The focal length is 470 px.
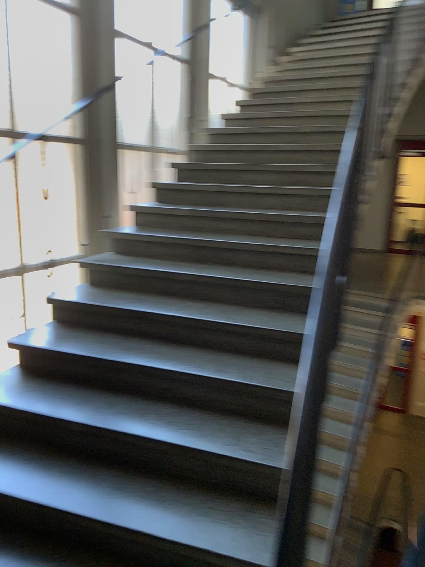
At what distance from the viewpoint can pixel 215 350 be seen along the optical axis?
2.36 metres

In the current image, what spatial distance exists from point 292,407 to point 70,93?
318 centimetres

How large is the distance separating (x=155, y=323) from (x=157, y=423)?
0.63m

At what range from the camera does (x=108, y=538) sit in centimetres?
168

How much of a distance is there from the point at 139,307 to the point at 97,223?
1438 millimetres

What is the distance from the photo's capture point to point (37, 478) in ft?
6.05

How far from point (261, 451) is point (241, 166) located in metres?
2.55

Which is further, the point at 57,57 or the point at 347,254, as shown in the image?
the point at 57,57

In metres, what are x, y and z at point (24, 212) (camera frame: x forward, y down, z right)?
(2.75, -0.38, -1.09)

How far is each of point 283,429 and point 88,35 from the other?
121 inches

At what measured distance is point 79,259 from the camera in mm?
2889

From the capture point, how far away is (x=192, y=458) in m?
1.85

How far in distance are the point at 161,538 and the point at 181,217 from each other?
86.1 inches

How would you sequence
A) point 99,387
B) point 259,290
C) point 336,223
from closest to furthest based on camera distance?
point 99,387 < point 336,223 < point 259,290

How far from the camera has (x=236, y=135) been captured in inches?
168

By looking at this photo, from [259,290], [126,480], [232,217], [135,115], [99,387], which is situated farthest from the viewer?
[135,115]

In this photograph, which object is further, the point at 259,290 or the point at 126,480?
the point at 259,290

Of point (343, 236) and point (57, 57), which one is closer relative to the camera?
point (343, 236)

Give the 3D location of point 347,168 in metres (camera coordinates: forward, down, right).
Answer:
(3.02, -0.70, 0.87)

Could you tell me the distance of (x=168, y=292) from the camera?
2.75 metres

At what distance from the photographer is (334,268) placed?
2.15 meters

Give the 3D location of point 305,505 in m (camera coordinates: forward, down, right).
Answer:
(0.85, 0.41, 0.17)

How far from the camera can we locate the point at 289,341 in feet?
7.41
